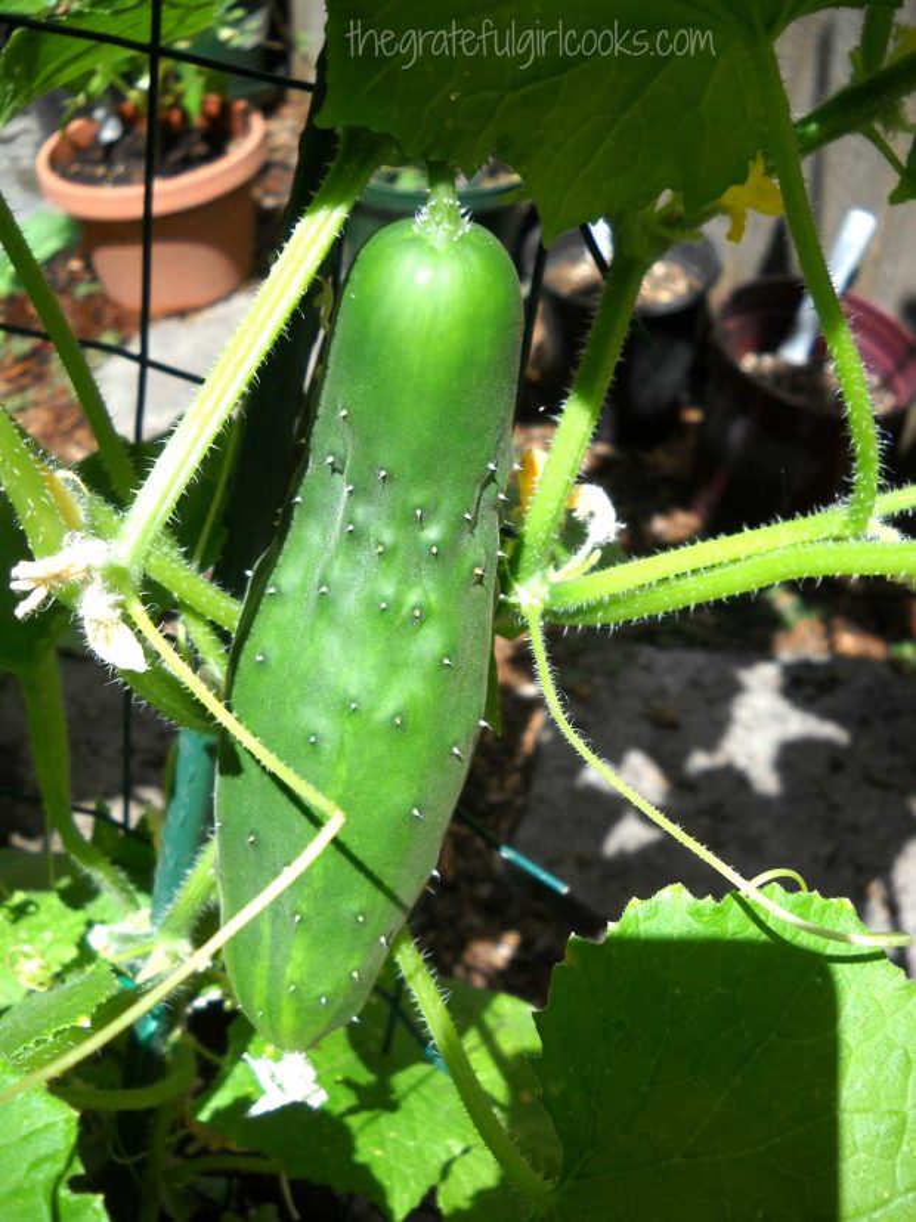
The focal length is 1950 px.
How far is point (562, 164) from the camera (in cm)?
38.0
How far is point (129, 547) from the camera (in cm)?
36.8
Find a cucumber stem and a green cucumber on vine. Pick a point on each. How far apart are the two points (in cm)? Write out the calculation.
Cucumber stem: pixel (823, 290), depth ≈ 38.1 cm
Green cucumber on vine: pixel (376, 618), depth ≈ 37.7 cm
Difference across the image ≈ 10.9 cm
Depth difference = 38.1 - 37.7 = 0.4 cm
Straight-line distance = √(difference across the image² + depth difference²) = √(10.9² + 0.4²) = 10.9 cm
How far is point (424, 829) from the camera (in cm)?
38.9
